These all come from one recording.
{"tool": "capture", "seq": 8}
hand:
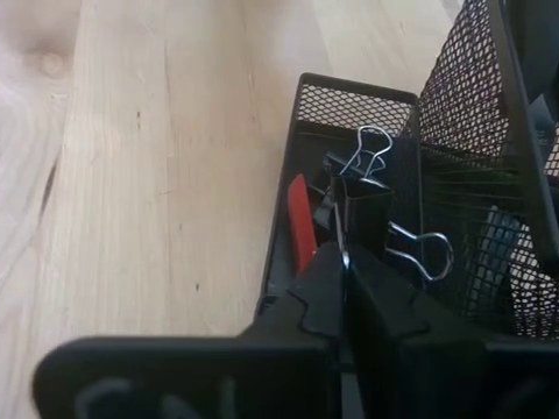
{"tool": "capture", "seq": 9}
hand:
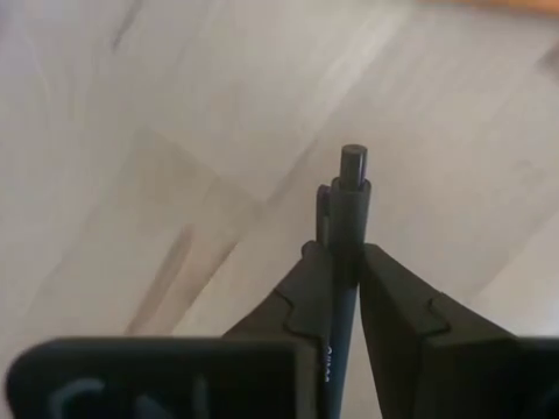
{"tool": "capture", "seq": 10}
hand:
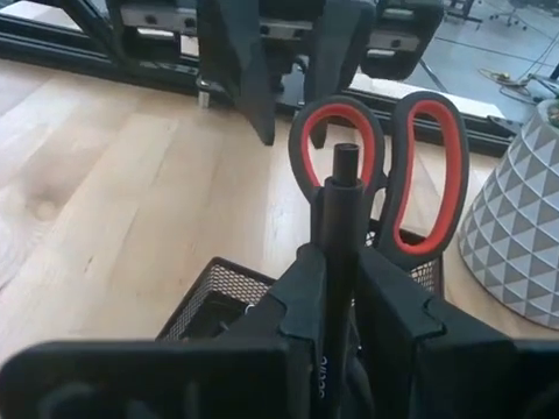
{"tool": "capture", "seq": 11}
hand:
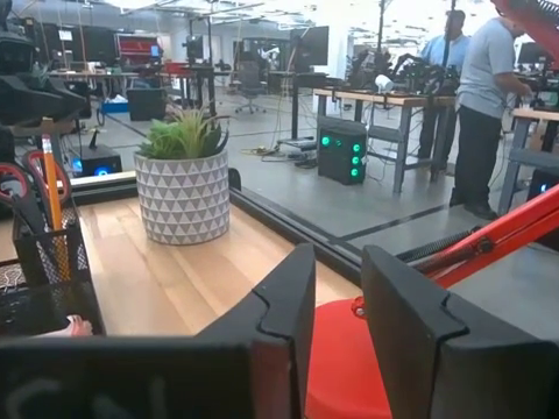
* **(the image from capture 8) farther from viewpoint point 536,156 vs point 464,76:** Point 464,76.
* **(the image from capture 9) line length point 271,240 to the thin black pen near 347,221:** 2in.
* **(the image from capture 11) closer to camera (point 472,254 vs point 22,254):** Point 472,254.
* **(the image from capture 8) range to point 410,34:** 10in.
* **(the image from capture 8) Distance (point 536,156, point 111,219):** 6in.
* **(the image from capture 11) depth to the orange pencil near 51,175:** 15in.
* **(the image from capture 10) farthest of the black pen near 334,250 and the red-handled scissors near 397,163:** The red-handled scissors.
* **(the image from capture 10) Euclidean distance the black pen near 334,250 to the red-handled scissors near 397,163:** 3in.
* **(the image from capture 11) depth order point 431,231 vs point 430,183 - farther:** Point 430,183.
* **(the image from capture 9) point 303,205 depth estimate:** 5in.
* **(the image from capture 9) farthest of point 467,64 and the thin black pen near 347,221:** Point 467,64.
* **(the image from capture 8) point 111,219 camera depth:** 7in.
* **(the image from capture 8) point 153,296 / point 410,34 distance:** 9in.
